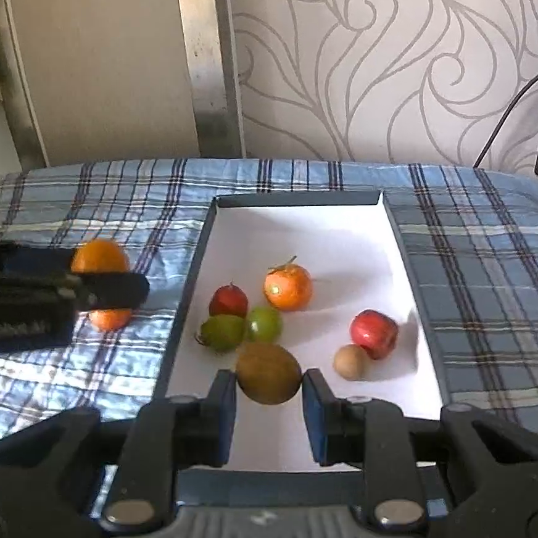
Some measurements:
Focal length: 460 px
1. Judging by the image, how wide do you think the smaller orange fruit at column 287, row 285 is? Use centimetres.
3.8cm.
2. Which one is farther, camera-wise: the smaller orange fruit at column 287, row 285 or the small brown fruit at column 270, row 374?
The smaller orange fruit.
